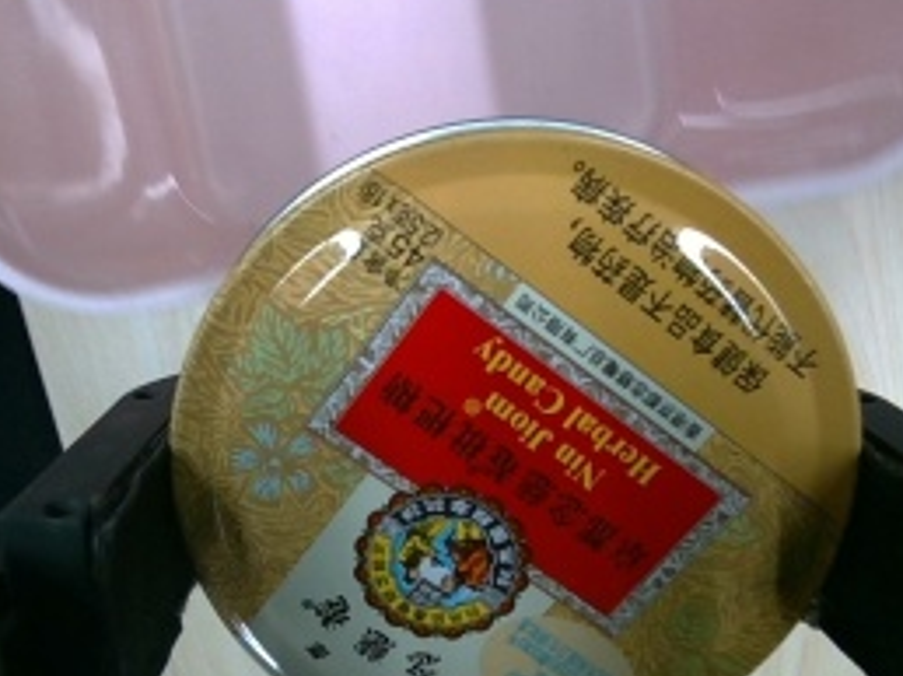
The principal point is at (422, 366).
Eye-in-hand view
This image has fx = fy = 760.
Report the vector from the camera to the red label as three numbers in mm, with axes x right, y down, z forward.
(4, 4, 67)
